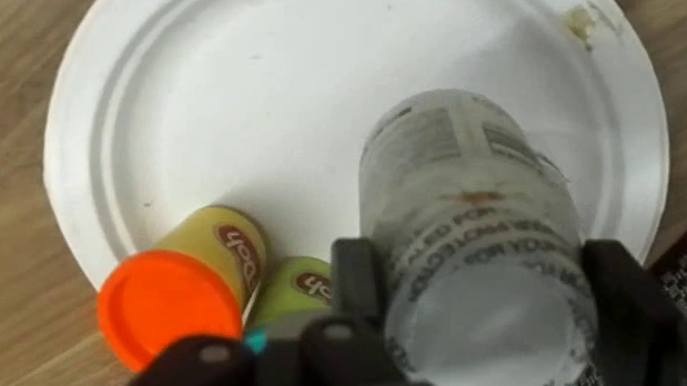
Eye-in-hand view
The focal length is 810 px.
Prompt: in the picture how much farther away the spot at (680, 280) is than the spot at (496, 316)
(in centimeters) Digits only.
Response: 14.7

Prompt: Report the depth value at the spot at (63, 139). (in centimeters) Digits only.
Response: 28.5

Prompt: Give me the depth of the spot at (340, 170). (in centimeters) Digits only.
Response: 30.7

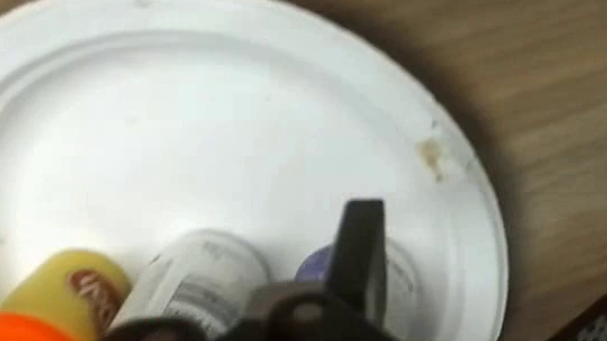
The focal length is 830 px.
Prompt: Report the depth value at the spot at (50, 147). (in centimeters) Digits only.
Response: 31.9

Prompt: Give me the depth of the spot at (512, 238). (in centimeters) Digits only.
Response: 30.2

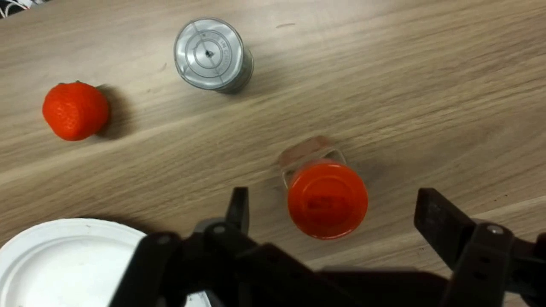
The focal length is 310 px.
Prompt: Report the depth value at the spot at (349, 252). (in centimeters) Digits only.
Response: 28.8

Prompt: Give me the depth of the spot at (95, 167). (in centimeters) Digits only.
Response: 28.0

